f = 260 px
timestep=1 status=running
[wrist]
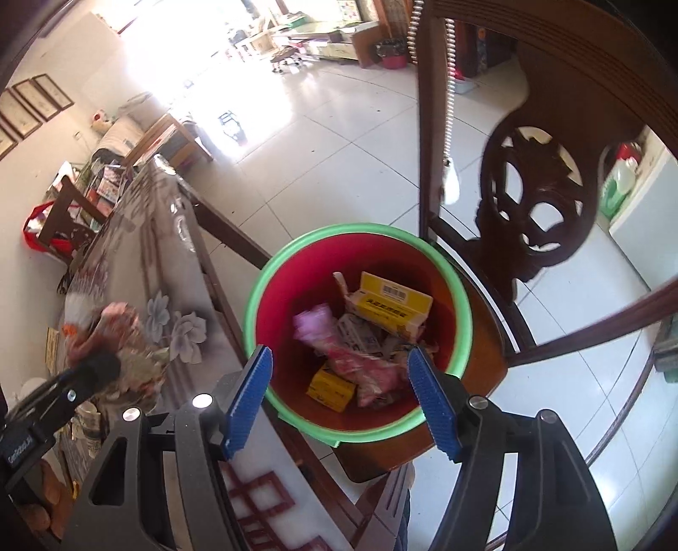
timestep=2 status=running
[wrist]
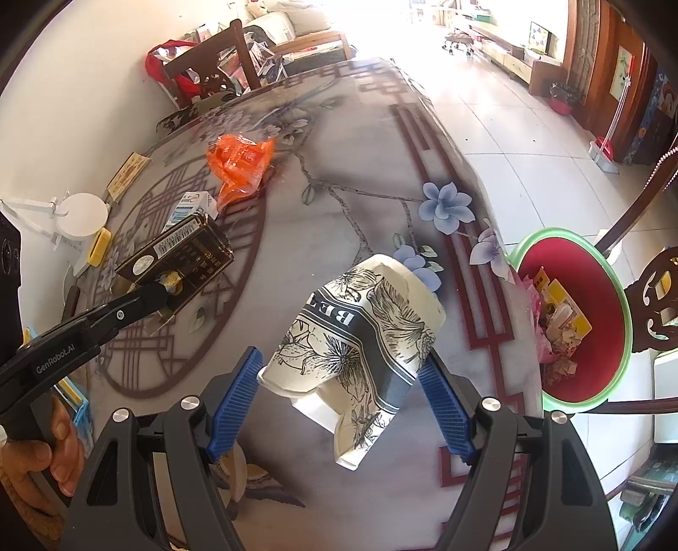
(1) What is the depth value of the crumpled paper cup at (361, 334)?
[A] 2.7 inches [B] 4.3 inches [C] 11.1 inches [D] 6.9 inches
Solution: B
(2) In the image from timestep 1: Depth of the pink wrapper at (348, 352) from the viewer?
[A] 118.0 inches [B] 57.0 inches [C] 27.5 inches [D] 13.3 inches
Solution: D
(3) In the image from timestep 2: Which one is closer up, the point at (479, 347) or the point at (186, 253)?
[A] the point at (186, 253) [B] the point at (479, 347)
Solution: A
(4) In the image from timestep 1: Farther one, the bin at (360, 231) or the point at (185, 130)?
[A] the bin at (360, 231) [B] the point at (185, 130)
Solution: B
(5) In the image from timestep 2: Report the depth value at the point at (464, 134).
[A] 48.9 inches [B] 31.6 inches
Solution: A
